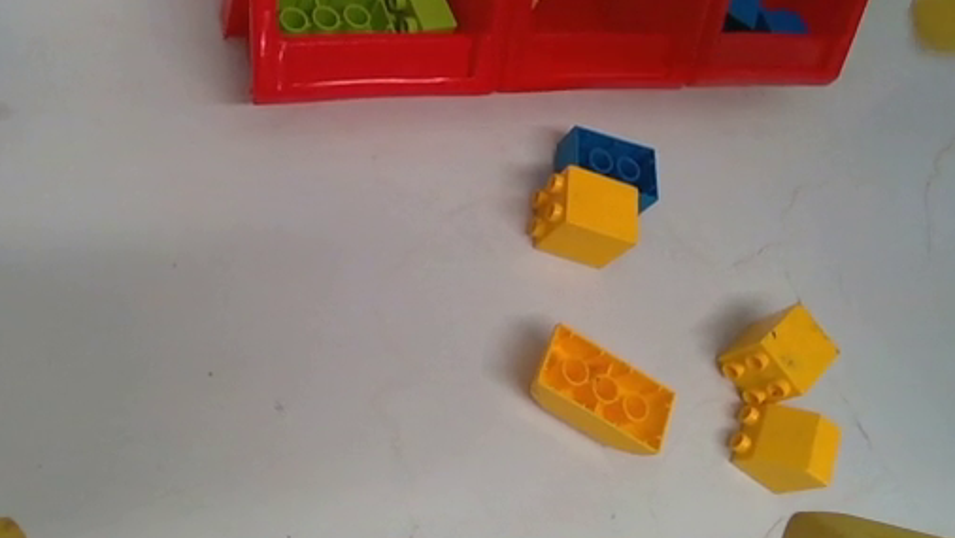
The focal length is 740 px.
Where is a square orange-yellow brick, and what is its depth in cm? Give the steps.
Position in the image: (584, 214)
Edges: (532, 201), (639, 232)
Size in the image = sqrt((639 - 532)^2 + (232 - 201)^2) = 111 px
True size: about 5.2 cm
Distance from the camera = focal length * true size / size in the image = 740 * 5.2 / 111 = 34.7 cm
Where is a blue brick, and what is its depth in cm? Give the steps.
Position in the image: (618, 157)
Edges: (562, 140), (658, 185)
Size in the image = sqrt((658 - 562)^2 + (185 - 140)^2) = 106 px
True size: about 5.4 cm
Distance from the camera = focal length * true size / size in the image = 740 * 5.4 / 106 = 37.7 cm
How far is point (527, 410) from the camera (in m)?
0.334
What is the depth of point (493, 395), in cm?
33.1
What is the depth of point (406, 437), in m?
0.311
